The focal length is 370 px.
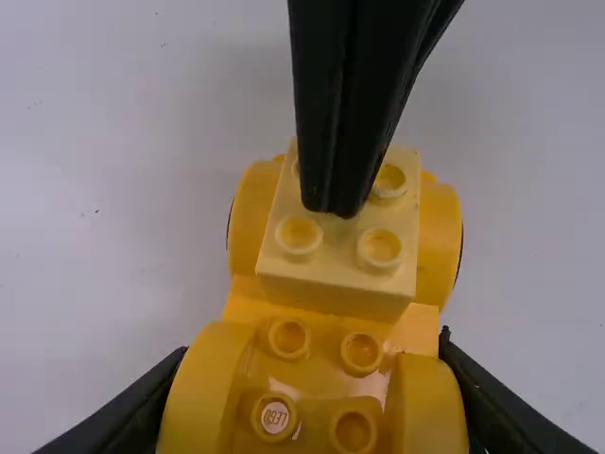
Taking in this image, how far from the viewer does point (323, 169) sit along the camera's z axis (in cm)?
6.7

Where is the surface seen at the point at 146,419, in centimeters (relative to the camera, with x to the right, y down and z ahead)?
(-2.7, 3.1, 6.0)

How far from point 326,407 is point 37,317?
3.59 inches

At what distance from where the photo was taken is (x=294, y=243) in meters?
0.075

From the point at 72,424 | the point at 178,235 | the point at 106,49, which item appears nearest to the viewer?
the point at 72,424

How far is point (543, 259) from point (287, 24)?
0.483 feet

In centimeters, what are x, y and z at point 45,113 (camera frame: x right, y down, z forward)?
(-10.7, -4.8, 14.8)

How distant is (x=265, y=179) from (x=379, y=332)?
4.5 centimetres

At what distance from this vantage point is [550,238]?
11.9 cm

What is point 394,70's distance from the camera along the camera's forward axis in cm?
5.2

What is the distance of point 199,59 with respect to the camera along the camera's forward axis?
0.162 meters

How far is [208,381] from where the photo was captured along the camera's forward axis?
0.070 meters

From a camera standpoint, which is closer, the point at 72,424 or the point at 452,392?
the point at 452,392

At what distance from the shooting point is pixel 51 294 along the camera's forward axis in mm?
112

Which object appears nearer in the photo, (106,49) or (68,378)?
(68,378)

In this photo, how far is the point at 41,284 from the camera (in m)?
0.113

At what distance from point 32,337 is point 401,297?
0.345ft

